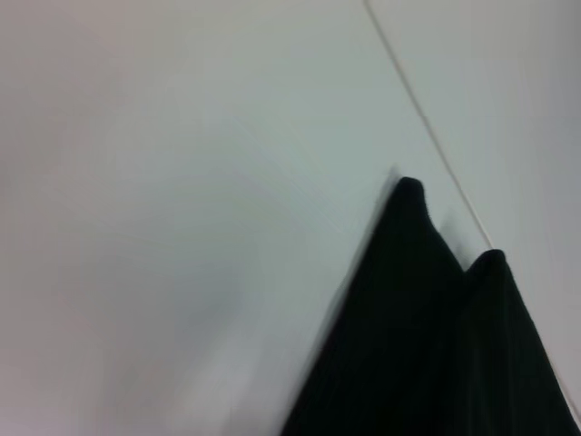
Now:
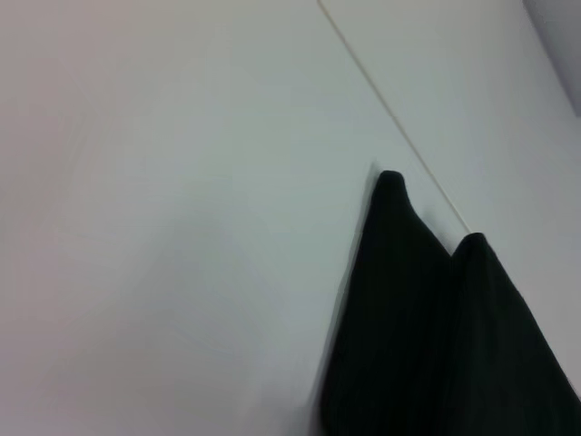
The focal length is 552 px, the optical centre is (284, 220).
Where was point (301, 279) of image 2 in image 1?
[295, 281]
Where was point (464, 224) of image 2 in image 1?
[486, 238]
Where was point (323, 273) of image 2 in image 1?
[320, 278]
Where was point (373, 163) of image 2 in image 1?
[393, 168]
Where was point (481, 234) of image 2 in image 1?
[501, 252]
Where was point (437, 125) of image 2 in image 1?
[472, 133]
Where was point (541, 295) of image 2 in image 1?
[561, 320]
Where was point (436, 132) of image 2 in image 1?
[470, 140]
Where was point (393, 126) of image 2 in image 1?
[423, 130]
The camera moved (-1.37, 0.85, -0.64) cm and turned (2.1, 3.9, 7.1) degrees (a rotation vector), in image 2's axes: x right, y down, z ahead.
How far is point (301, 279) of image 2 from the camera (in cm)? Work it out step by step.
Match in image 1: (295, 281)
Lens distortion: small
Without the rotation = (295, 281) rotated by (-2.1, -3.9, -7.1) degrees = (266, 302)
Disparity in x = 266 - 301 = -35 px
Pixels from centre = 266 - 284 = -18 px
Depth = (focal length * move right - pixels from centre * move ahead) / disparity = (552 * (-1.37) - (-18) * (-0.64)) / (-35) = (-756.24 - 11.52) / (-35) = -767.76 / (-35) = 21.9 cm
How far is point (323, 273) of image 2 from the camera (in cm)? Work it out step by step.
Match in image 1: (320, 278)
Lens distortion: small
Without the rotation = (320, 278) rotated by (-2.1, -3.9, -7.1) degrees = (291, 296)
Disparity in x = 291 - 323 = -32 px
Pixels from centre = 291 - 284 = 7 px
Depth = (focal length * move right - pixels from centre * move ahead) / disparity = (552 * (-1.37) - 7 * (-0.64)) / (-32) = (-756.24 - (-4.48)) / (-32) = -751.76 / (-32) = 23.5 cm
